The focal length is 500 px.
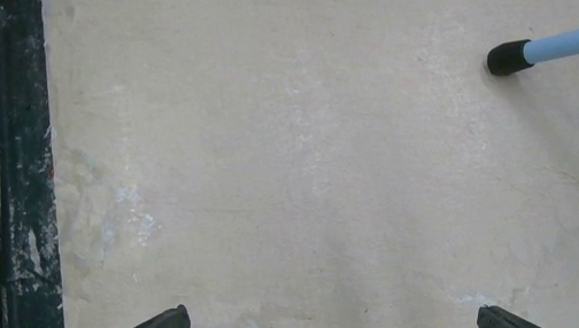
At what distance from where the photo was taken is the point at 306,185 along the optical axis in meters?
0.302

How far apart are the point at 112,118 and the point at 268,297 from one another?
15.0 cm

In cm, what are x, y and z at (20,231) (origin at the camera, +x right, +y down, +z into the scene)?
(-16.2, 4.1, 31.7)

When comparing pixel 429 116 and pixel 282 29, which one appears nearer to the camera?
pixel 429 116

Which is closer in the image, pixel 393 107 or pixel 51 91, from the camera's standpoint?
pixel 393 107

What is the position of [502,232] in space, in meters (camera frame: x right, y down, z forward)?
(0.126, 0.040, 0.282)

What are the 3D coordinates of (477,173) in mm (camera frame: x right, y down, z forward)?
(115, 6, 294)

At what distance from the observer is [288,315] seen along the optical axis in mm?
280

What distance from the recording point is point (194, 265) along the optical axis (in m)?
0.294

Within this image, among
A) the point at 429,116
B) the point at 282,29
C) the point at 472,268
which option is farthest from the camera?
the point at 282,29

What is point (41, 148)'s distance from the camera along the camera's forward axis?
33.0cm

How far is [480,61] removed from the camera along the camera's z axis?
1.036ft

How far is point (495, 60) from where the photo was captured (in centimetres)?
30.3

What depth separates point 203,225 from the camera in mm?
301

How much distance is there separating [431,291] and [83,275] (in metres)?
0.202

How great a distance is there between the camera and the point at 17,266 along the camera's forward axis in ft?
1.019

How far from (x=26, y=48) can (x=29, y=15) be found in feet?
0.081

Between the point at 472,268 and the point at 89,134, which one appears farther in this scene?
the point at 89,134

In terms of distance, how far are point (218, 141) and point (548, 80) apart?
21.3 centimetres

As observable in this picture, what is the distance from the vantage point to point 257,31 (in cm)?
33.6

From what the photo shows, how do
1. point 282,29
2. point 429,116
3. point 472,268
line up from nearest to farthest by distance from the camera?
1. point 472,268
2. point 429,116
3. point 282,29

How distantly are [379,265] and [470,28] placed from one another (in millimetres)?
168

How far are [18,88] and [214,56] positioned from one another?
128 mm
